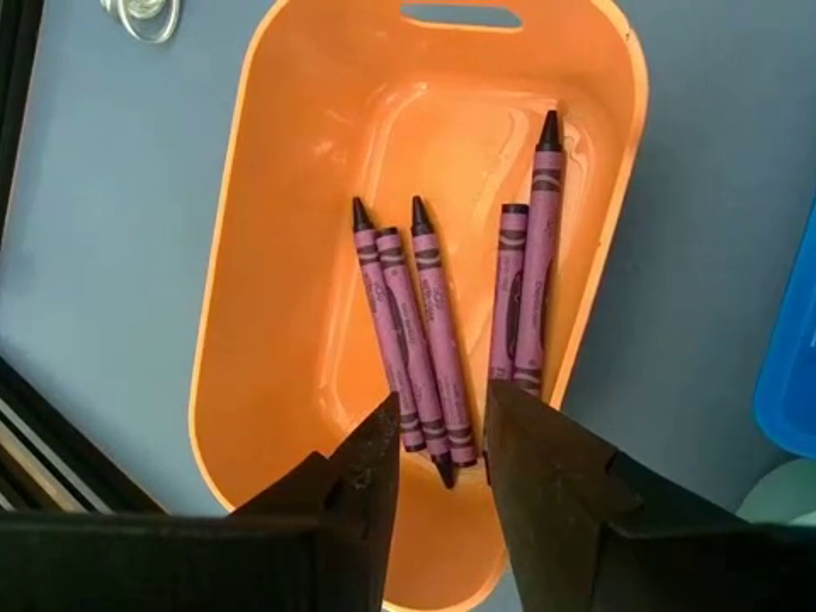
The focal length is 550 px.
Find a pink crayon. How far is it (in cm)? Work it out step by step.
Pixel: (390, 330)
Edge pixels: (356, 197), (416, 448)
Size in pixels = sqrt((416 - 356)^2 + (448 - 197)^2) = 258 px
Real size: about 9.1 cm
Distance from the camera = focal length * real size / size in pixels = 550 * 9.1 / 258 = 19.4 cm
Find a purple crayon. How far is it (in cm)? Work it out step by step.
Pixel: (427, 245)
Edge pixels: (417, 195), (465, 467)
Size in pixels = sqrt((465 - 417)^2 + (467 - 195)^2) = 276 px
Real size: about 9.2 cm
Distance from the camera = focal length * real size / size in pixels = 550 * 9.2 / 276 = 18.3 cm
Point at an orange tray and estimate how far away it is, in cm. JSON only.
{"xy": [393, 102], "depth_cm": 18.6}
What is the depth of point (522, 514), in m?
0.084
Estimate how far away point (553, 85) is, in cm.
15.8
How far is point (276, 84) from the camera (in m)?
0.156
